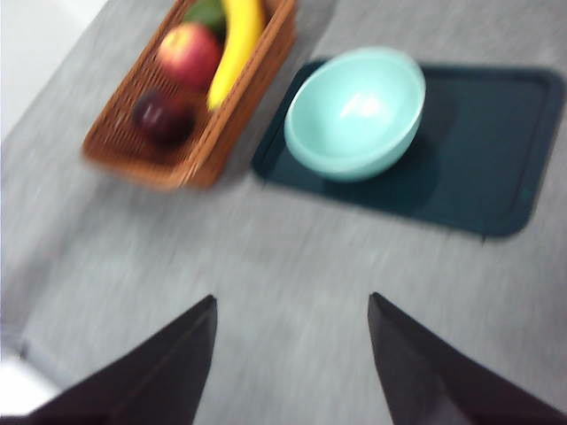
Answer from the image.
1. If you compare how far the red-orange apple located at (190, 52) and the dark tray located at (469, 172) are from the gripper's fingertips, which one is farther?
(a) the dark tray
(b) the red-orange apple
b
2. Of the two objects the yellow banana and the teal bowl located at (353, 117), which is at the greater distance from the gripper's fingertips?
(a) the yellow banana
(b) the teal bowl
a
